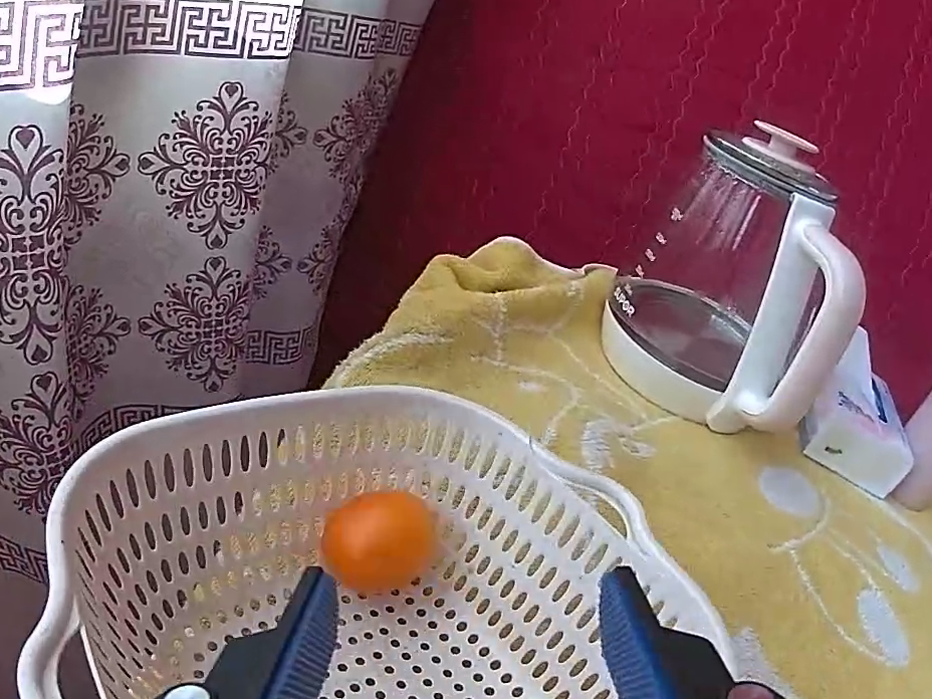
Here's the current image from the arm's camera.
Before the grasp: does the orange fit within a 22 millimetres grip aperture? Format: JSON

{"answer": false}

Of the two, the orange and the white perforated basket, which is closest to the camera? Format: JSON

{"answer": "white perforated basket"}

